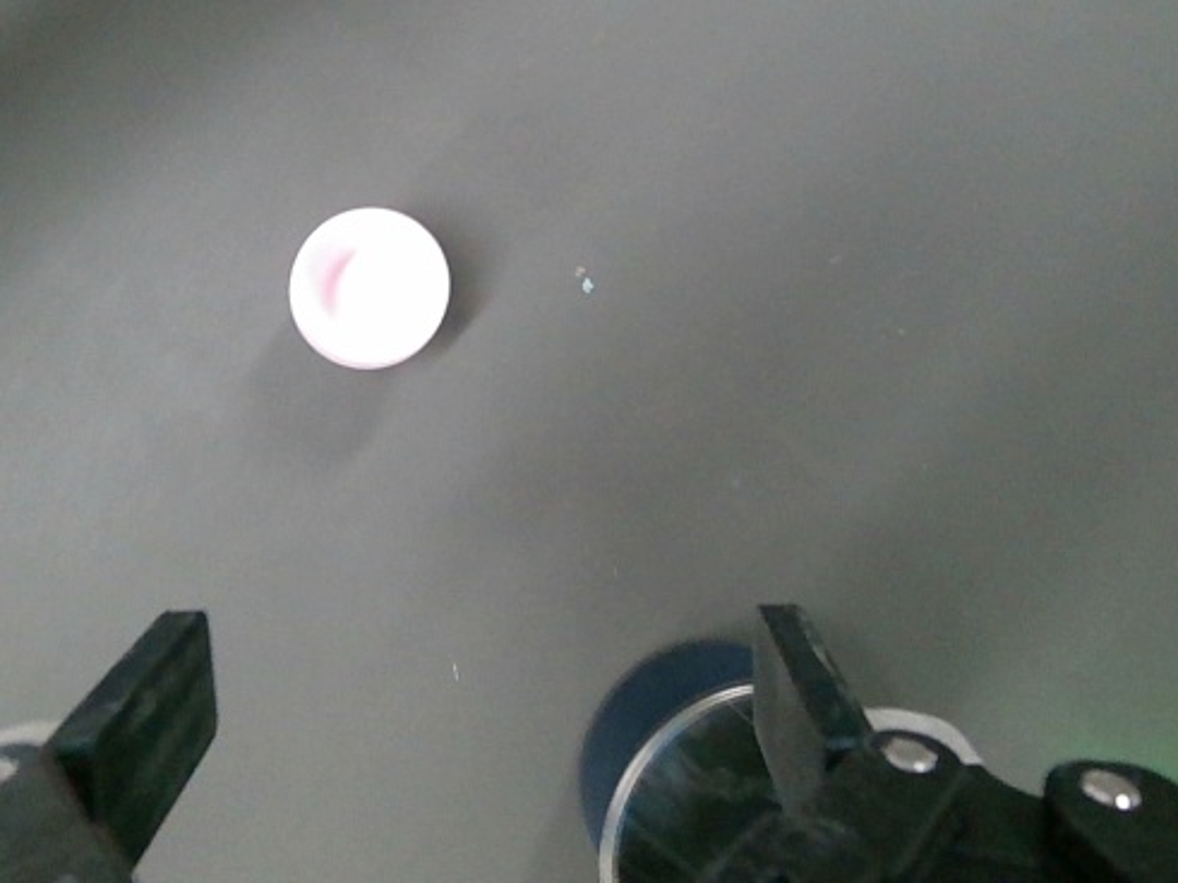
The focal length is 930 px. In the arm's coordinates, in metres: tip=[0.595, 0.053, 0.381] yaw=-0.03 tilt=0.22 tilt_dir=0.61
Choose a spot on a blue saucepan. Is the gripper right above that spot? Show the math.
Blue saucepan: pixel (696, 788)
Spot straight below the gripper: (415, 452)
Offset right in the picture: about 0.146 m
Offset up in the picture: about -0.180 m
Picture right, in the arm's axes = (cos(yaw), sin(yaw)) = (cos(-0.03), sin(-0.03)) = (1.000, -0.030)
Picture up, in the arm's axes = (-sin(yaw), cos(yaw)) = (0.030, 1.000)
Move = offset right * picture right + offset up * picture up = 0.146 * (1.000, -0.030) + (-0.180) * (0.030, 1.000) = (0.141, -0.184) m
New position = tip + move = (0.595, 0.053) + (0.141, -0.184) = (0.736, -0.131) m
Length of the move = sqrt(0.141^2 + (-0.184)^2) = 0.232 m
Lined up (within 0.02 m)? 0.232 >= 0.02, so no
